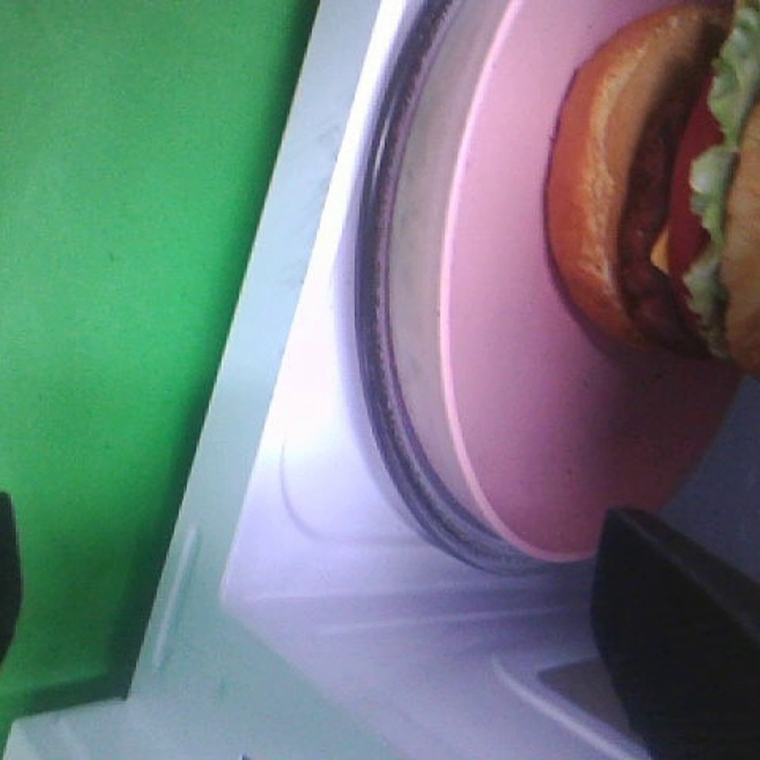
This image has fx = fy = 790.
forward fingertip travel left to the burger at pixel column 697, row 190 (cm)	10
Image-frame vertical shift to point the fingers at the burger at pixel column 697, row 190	up
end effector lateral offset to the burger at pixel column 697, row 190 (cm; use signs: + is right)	10
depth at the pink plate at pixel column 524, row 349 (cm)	25
